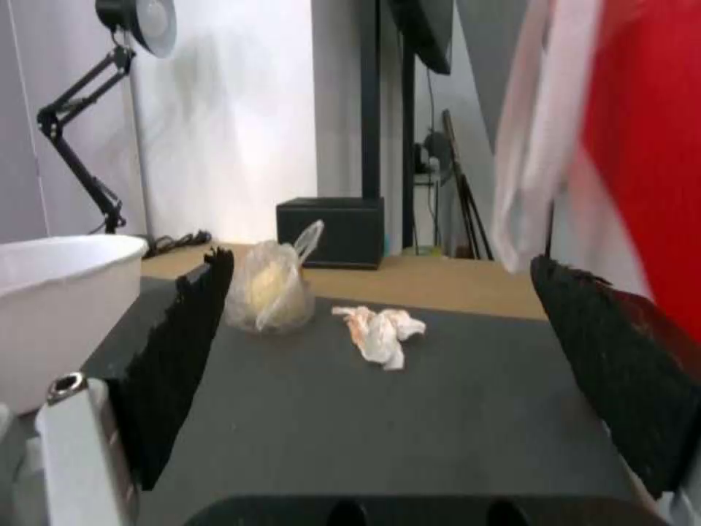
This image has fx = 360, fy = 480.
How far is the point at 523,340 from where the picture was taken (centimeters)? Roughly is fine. 42
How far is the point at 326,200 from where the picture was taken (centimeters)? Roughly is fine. 72
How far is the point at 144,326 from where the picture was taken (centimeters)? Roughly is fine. 8
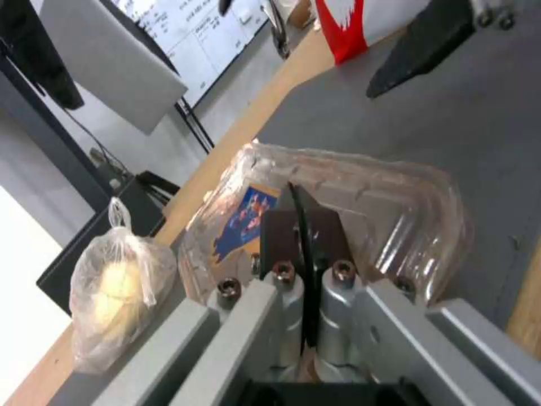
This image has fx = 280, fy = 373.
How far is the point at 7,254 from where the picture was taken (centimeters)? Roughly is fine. 53
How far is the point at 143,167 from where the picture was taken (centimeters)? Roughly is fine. 256
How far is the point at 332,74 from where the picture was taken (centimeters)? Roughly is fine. 38
